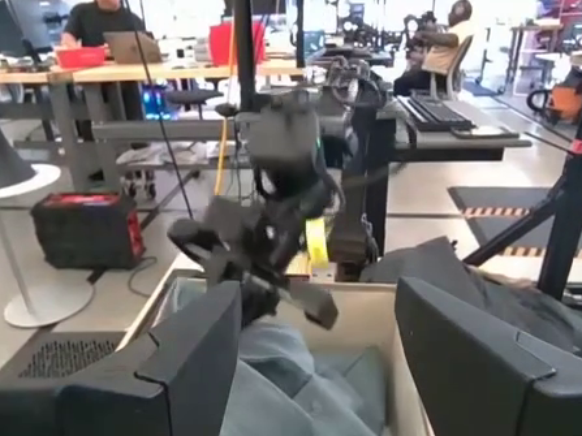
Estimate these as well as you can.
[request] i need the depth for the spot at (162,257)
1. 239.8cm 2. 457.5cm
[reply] 1.
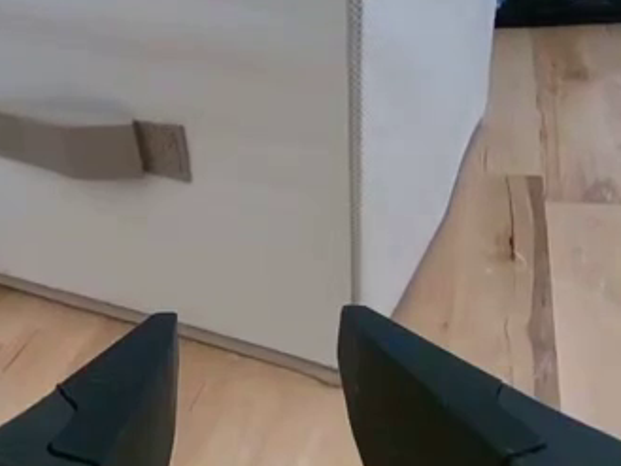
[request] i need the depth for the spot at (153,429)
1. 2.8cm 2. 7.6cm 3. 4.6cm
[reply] 2.
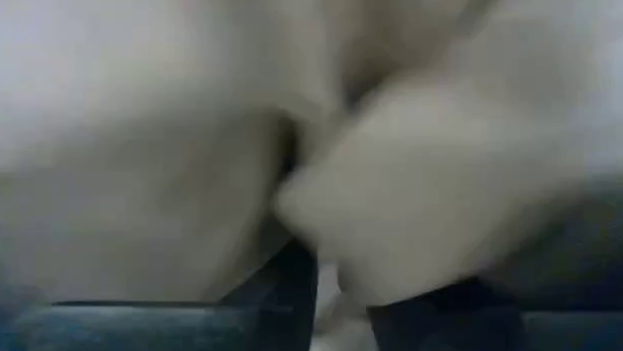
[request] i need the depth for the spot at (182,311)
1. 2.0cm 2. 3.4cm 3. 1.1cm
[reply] 2.
